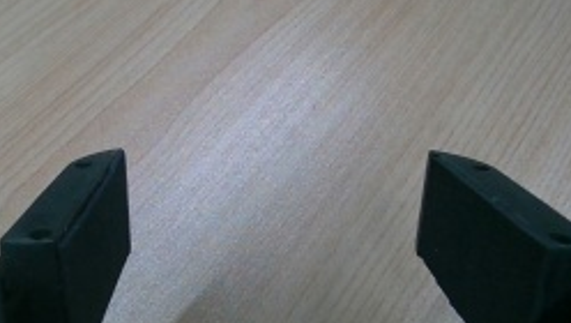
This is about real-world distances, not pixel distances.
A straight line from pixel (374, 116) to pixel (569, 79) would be 61mm long.
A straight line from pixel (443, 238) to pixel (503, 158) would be 61mm long.
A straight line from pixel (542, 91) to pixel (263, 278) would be 102mm long.
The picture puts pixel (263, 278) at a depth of 125mm.
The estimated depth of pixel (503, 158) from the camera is 146mm.
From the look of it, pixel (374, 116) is 152mm from the camera.
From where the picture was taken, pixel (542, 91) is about 158mm away.
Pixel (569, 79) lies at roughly 161mm from the camera.
